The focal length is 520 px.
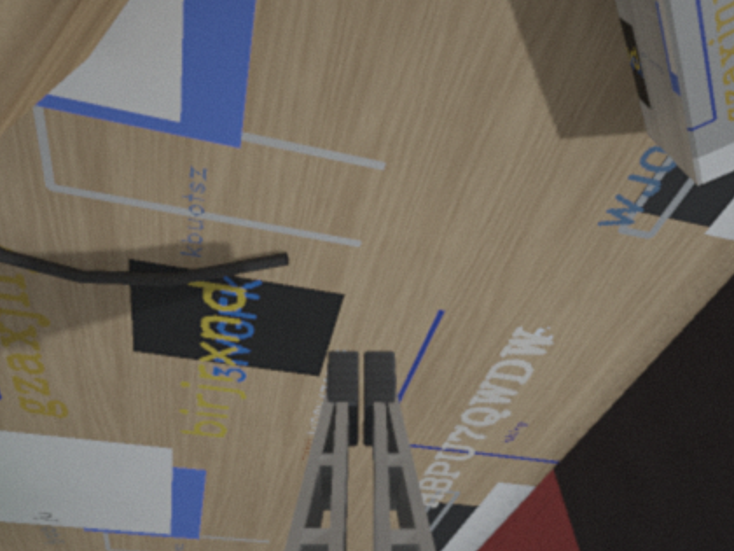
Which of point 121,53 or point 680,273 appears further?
point 680,273

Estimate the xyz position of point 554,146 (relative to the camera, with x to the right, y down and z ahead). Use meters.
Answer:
(0.053, -0.037, 0.145)

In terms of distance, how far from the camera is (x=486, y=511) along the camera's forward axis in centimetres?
29.5

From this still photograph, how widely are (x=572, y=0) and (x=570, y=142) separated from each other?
0.038 meters

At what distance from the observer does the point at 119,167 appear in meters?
0.146

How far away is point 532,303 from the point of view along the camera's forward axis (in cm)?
18.7

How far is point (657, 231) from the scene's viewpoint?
6.56 inches

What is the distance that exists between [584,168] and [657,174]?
23 millimetres

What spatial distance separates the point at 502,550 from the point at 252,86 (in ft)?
9.153

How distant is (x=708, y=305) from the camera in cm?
56.6

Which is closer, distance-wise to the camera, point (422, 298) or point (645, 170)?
point (645, 170)

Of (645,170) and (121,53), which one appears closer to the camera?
(121,53)

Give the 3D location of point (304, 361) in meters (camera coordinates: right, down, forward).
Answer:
(-0.024, 0.034, 0.204)

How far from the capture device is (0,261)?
0.162m

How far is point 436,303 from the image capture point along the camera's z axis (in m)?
0.185

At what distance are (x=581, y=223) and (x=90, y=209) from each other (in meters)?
0.151

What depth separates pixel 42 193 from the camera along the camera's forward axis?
151 mm

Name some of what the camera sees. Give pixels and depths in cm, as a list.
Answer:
- box (719,39): 9.9 cm
